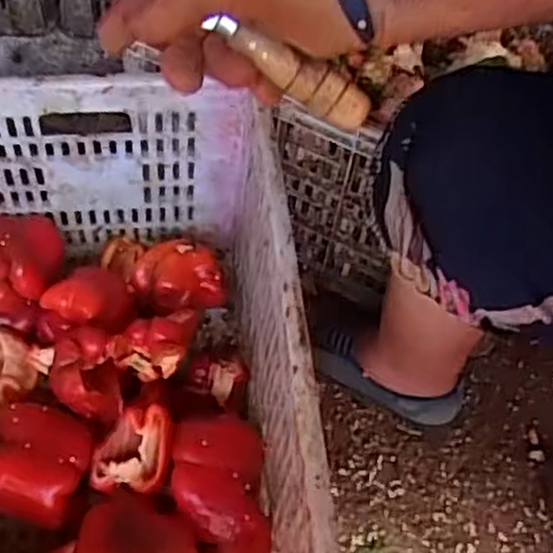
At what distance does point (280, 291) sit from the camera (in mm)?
595

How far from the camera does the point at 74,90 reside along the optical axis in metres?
0.694

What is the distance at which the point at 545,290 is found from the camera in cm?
48.5

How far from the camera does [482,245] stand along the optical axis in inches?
19.00

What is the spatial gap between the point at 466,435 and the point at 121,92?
52.0cm

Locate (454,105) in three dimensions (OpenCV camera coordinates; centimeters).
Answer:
(11.1, -10.9, 48.2)

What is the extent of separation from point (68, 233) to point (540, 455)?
0.586 meters

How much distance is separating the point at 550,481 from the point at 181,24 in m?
0.667

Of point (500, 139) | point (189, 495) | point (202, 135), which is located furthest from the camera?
point (202, 135)

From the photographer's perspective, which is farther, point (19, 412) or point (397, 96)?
point (397, 96)

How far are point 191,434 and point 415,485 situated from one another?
0.263 metres

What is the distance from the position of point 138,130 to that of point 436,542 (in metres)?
0.515

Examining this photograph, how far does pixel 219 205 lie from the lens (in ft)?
2.845

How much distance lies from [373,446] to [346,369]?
0.094 metres

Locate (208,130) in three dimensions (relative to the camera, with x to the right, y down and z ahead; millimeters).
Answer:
(-70, -150, 762)

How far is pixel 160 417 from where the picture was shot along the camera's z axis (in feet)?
2.300

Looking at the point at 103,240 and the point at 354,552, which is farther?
the point at 103,240

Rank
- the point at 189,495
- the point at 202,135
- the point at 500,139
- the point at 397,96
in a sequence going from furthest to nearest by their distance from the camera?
the point at 397,96
the point at 202,135
the point at 189,495
the point at 500,139

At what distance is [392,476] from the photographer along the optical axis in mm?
824

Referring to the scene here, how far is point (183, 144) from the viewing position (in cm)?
78.0

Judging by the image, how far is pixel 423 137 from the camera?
478 millimetres

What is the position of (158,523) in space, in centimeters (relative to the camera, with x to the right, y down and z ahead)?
(-10.6, 22.0, 68.0)

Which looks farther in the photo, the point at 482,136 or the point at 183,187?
the point at 183,187
